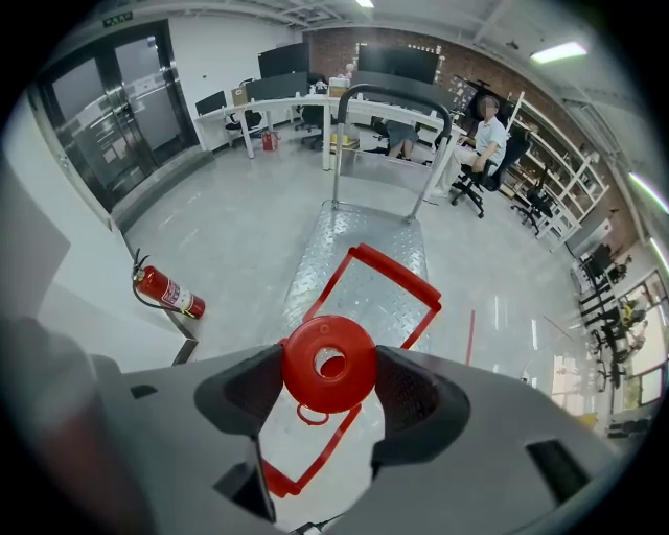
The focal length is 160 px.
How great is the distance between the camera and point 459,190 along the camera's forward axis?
5.313 ft

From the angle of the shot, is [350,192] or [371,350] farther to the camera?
[350,192]

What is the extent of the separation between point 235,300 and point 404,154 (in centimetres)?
196.8

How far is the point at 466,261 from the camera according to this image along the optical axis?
39.65 inches

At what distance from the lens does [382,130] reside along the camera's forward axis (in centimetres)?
131.9

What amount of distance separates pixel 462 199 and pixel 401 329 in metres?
1.939

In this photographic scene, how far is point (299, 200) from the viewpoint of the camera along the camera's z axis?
1254mm

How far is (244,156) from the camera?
5.997ft

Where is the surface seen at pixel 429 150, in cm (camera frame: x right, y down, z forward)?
(192.1, -238.6, 241.7)

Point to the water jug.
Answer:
[327,363]

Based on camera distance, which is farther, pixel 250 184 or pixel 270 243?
pixel 250 184

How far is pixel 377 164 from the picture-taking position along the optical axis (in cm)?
66.4

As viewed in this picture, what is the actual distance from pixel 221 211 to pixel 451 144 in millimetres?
1969

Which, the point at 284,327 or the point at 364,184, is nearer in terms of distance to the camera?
the point at 284,327

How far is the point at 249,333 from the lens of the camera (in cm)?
71.2

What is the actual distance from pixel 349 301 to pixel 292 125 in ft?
13.697

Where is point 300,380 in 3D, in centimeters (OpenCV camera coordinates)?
(-1.9, 6.6, 8.3)

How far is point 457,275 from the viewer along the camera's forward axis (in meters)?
0.939
